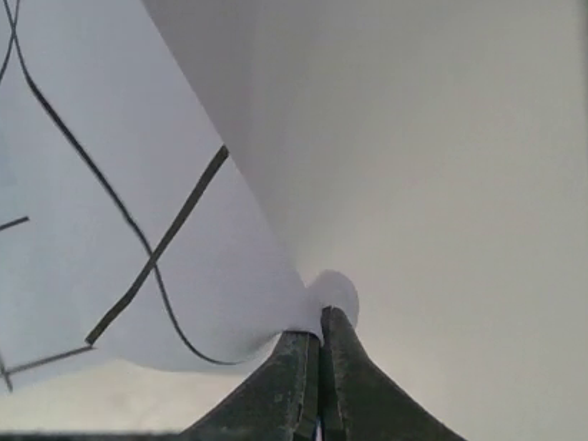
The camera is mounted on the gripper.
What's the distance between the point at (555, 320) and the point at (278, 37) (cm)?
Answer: about 22.5cm
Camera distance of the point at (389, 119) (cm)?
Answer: about 34.1cm
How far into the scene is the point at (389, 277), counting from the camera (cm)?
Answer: about 35.2cm
